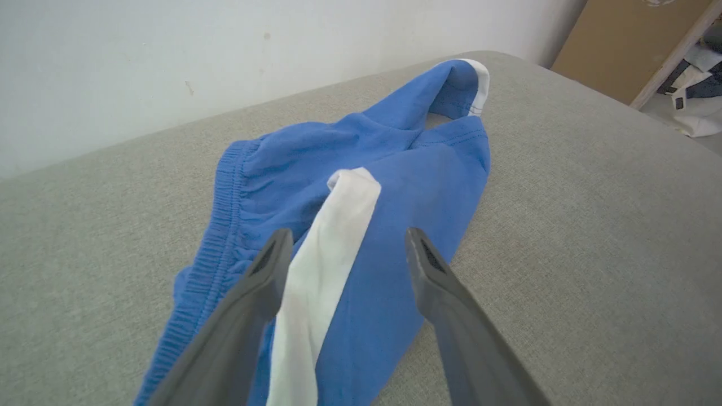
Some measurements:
Relative to the camera, the spot at column 616, row 358 sits at a depth of 164 mm.
Relative to the camera, the spot at column 58, row 35 sits at a depth of 270 mm.
Relative to the camera, the spot at column 188, row 104 sits at a depth of 391 mm.
Relative to the camera, the spot at column 456, row 259 sits at a depth of 197 mm.
Relative to the camera, the spot at column 632, row 197 sits at a depth of 260 mm.
Relative to the camera, the spot at column 236, row 301 sits at a depth of 71 mm.
Along the camera's viewing axis, the spot at column 497, row 168 is 270 mm out.
